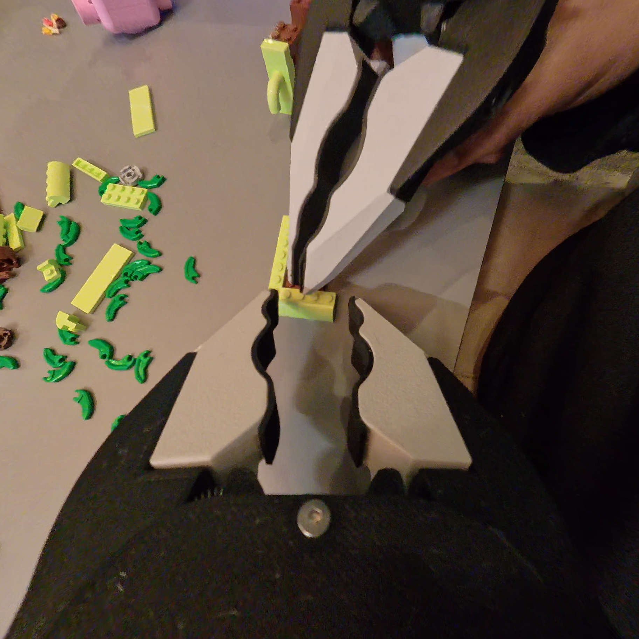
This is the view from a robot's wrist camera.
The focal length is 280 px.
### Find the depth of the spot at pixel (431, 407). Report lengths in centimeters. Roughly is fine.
8 centimetres

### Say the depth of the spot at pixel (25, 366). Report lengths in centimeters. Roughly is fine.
18 centimetres

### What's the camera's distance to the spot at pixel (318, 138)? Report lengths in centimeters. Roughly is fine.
12 centimetres

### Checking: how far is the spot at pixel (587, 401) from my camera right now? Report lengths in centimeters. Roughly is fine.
10 centimetres

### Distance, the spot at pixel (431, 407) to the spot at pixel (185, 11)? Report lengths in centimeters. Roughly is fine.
38 centimetres

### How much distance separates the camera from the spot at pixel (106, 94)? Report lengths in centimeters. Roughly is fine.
24 centimetres

